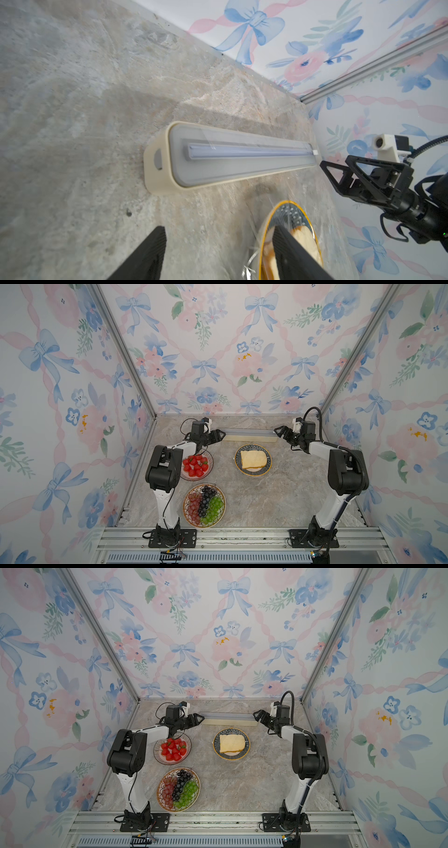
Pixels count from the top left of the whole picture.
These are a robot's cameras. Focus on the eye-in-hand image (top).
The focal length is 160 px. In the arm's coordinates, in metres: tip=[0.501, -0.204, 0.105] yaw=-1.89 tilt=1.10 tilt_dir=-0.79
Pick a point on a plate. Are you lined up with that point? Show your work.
Plate: at (289, 208)
Spot straight below the gripper: (161, 227)
Error right in the picture ≈ 0.208 m
Error up in the picture ≈ 0.024 m
Picture right, in the arm's axes = (cos(yaw), sin(yaw)) = (cos(-1.89), sin(-1.89)) = (-0.314, -0.949)
Picture up, in the arm's axes = (-sin(yaw), cos(yaw)) = (0.949, -0.314)
Move = error right · picture right + error up · picture up = 0.208 · (-0.314, -0.949) + 0.024 · (0.949, -0.314) = (-0.043, -0.205) m
Target = tip + move = (0.501, -0.204) + (-0.043, -0.205) = (0.458, -0.409) m
Length of the move = √((-0.043)² + (-0.205)²) = 0.209 m
Lined up (within 0.02 m)? 0.209 ≥ 0.02, so no
